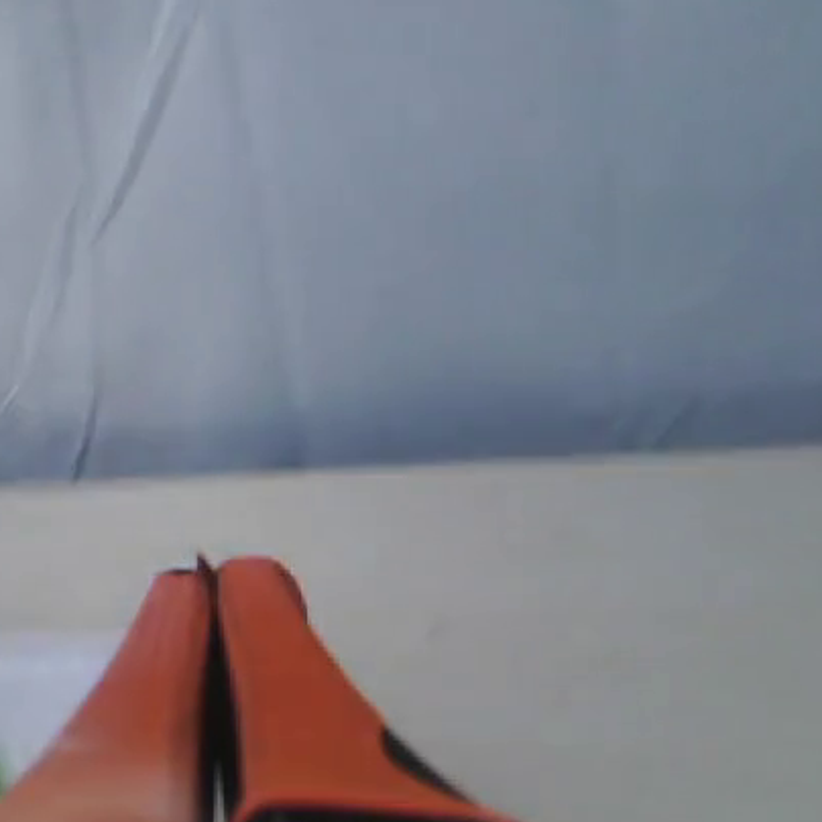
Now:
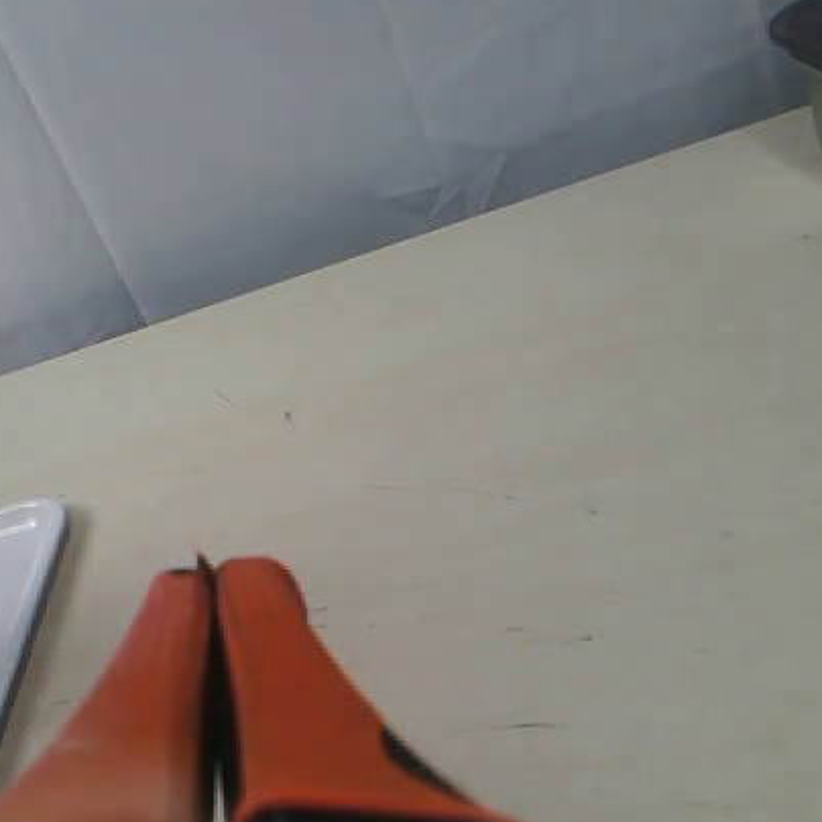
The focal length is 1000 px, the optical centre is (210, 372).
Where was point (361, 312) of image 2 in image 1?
[524, 531]
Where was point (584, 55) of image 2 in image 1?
[791, 338]
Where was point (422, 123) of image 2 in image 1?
[618, 355]
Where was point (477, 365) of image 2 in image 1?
[629, 636]
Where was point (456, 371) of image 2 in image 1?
[609, 636]
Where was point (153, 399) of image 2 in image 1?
[316, 559]
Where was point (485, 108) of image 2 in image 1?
[682, 358]
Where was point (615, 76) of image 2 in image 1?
[816, 362]
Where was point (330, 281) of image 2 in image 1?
[498, 483]
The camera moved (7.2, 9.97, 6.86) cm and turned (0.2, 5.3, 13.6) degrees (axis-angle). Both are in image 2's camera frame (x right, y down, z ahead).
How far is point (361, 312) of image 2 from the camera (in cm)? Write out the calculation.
Same point in image 1: (524, 531)
Lens distortion: small
Corrected for the turn = (524, 531) rotated by (-0.2, -5.3, -13.6) degrees = (454, 465)
Shift in y = 465 - 312 = 153 px
Pixels from centre = 465 - 372 = 93 px
Depth = (focal length * move down - pixels from centre * move ahead) / shift = (1000 * 9.97 - 93 * 6.86) / 153 = (9970 - 637.98) / 153 = 9332.02 / 153 = 61.0 cm
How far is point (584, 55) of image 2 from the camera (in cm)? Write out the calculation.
Same point in image 1: (791, 338)
Lens distortion: small
Corrected for the turn = (791, 338) rotated by (-0.2, -5.3, -13.6) degrees = (652, 224)
Shift in y = 224 - 55 = 169 px
Pixels from centre = 224 - 372 = -148 px
Depth = (focal length * move down - pixels from centre * move ahead) / shift = (1000 * 9.97 - (-148) * 6.86) / 169 = (9970 - (-1015.28)) / 169 = 10985.28 / 169 = 65.0 cm
